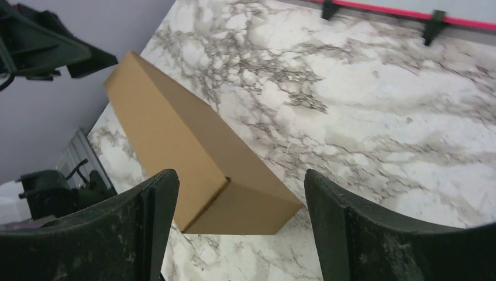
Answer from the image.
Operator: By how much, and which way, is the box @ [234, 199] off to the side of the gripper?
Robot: 0.007 metres left
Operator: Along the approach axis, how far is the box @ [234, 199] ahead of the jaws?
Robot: 0.022 metres
